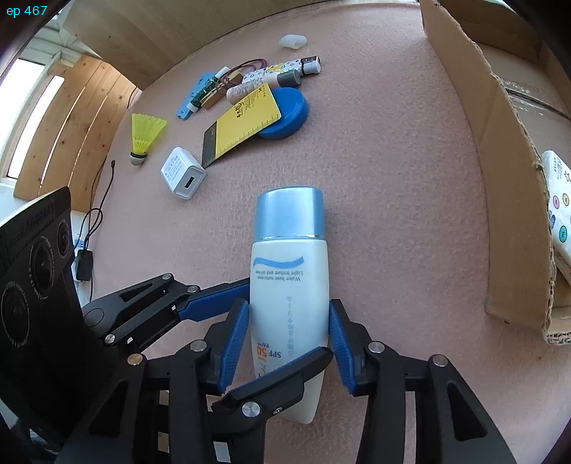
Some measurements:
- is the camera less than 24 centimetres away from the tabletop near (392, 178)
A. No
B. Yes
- B. Yes
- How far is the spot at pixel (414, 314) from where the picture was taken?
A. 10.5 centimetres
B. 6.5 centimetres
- A. 10.5 centimetres
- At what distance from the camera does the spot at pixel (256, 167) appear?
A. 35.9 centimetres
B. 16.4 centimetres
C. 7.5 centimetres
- B. 16.4 centimetres
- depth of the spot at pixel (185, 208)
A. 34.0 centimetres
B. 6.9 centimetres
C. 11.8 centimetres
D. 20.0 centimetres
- D. 20.0 centimetres
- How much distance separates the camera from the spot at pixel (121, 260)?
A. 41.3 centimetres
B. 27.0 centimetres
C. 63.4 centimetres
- B. 27.0 centimetres
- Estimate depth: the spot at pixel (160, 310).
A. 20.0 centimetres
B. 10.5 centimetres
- B. 10.5 centimetres
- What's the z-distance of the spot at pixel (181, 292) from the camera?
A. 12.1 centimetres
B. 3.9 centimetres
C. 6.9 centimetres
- A. 12.1 centimetres
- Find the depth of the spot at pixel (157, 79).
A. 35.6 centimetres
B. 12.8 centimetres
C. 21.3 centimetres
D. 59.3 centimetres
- A. 35.6 centimetres
